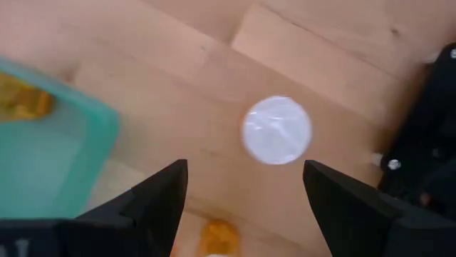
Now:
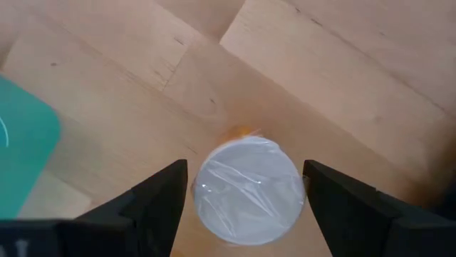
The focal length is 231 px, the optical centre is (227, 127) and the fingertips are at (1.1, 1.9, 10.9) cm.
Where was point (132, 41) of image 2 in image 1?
[168, 51]
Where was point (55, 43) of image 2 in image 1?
[111, 59]
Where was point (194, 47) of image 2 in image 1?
[214, 51]
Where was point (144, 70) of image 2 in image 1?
[179, 71]
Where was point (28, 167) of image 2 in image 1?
[95, 157]
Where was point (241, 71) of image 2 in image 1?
[250, 65]
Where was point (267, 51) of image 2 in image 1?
[266, 48]
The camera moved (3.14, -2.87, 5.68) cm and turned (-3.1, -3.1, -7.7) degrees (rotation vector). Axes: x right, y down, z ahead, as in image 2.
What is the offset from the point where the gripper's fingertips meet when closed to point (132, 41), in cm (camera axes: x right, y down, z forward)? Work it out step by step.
Match in image 1: (168, 51)
Lens distortion: small
Without the rotation = (168, 51) rotated by (3.1, 3.1, 7.7) degrees = (192, 31)
Shift in x = 192 − 132 = 60 px
Pixels from centre = 192 − 227 = -35 px
Depth = (focal length × move right − pixels from centre × move ahead) / shift = (231 × 3.14 − (-35) × 5.68) / 60 = (725.34 − (-198.8)) / 60 = 924.14 / 60 = 15.4 cm
Right of the camera = (x − centre x) × depth / focal length = (132 − 227) × 15.4 / 231 = -6.3 cm
Down from the camera = (y − centre y) × depth / focal length = (41 − 127) × 15.4 / 231 = -5.7 cm
From the fingertips = (right, down, depth) − fingertips = (-6.3, -5.7, 15.4) − (1.1, 1.9, 10.9) = (-7.4, -7.6, 4.5) cm
Is that point where the fingertips would close? no
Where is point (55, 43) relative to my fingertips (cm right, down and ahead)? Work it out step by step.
Match in image 1: (111, 59)
Lens distortion: small
Without the rotation = (111, 59) rotated by (3.1, 3.1, 7.7) degrees = (135, 33)
Shift in x = 135 − 55 = 80 px
Pixels from centre = 135 − 227 = -92 px
Depth = (focal length × move right − pixels from centre × move ahead) / shift = (231 × 3.14 − (-92) × 5.68) / 80 = (725.34 − (-522.56)) / 80 = 1247.9 / 80 = 15.6 cm
Right of the camera = (x − centre x) × depth / focal length = (55 − 227) × 15.6 / 231 = -11.6 cm
Down from the camera = (y − centre y) × depth / focal length = (43 − 127) × 15.6 / 231 = -5.7 cm
From the fingertips = (right, down, depth) − fingertips = (-11.6, -5.7, 15.6) − (1.1, 1.9, 10.9) = (-12.7, -7.6, 4.7) cm
Is that point where the fingertips would close? no
